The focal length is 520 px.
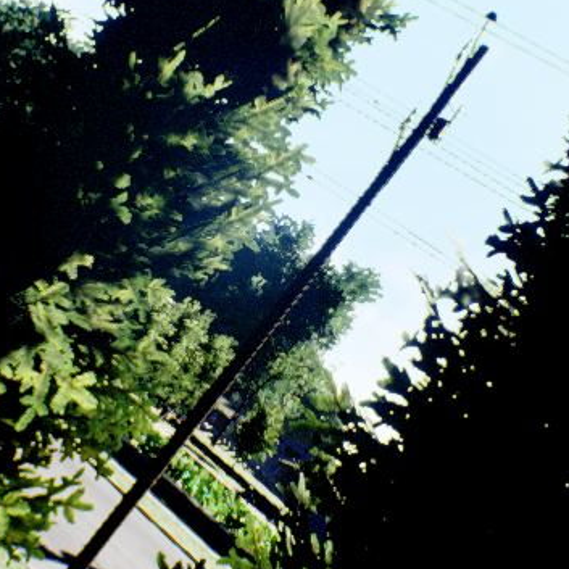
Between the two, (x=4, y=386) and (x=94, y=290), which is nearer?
(x=4, y=386)

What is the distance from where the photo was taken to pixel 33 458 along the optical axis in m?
4.95

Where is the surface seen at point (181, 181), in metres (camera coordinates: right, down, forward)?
(-1.00, -1.01, 4.87)

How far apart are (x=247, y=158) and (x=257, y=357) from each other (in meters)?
70.2

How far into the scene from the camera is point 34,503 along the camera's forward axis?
4.64 m

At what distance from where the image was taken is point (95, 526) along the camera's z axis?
518 inches

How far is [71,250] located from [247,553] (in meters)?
18.6

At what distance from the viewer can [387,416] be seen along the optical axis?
14.8 feet

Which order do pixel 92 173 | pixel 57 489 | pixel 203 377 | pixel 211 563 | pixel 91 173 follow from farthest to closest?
1. pixel 203 377
2. pixel 211 563
3. pixel 57 489
4. pixel 92 173
5. pixel 91 173

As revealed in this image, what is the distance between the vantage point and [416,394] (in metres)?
4.90

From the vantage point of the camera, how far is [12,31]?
5673cm

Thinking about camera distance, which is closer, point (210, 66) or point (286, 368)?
point (210, 66)

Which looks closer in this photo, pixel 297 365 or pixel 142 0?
pixel 142 0

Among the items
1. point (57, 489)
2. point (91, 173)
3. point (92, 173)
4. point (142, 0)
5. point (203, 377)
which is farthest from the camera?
point (203, 377)

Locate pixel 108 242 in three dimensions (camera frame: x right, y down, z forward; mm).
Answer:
(-1803, -449, 5181)

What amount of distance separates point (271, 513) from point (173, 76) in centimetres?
4693

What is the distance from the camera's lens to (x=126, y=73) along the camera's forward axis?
434 centimetres

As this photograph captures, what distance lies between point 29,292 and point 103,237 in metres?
0.96

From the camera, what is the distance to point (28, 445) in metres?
5.53

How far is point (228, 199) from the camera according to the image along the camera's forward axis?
5774mm

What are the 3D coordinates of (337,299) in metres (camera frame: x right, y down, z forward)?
(8.05, 1.82, 80.61)

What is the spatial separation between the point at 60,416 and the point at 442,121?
296 inches

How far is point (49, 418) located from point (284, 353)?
65.5 metres
